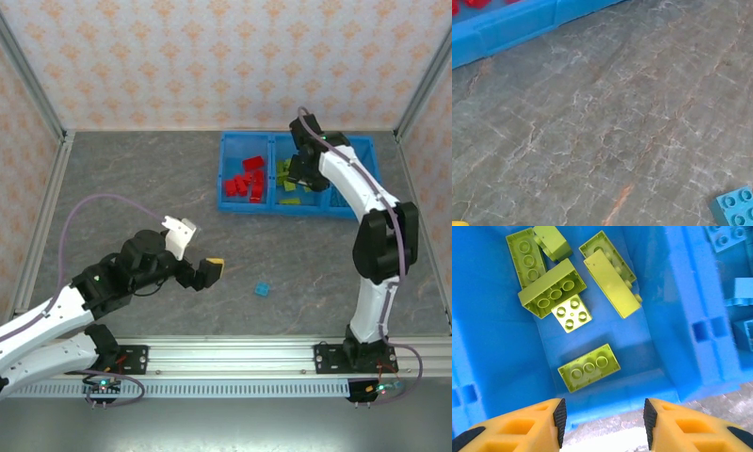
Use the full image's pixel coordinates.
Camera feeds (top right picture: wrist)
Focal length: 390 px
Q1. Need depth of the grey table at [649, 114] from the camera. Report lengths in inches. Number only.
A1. 14.2

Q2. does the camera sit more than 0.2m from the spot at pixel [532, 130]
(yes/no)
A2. yes

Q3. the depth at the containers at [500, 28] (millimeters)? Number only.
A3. 332

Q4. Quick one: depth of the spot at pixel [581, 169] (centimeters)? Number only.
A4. 32.5

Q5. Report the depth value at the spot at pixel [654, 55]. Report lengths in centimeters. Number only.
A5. 39.8

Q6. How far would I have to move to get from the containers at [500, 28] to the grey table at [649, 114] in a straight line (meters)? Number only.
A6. 0.147

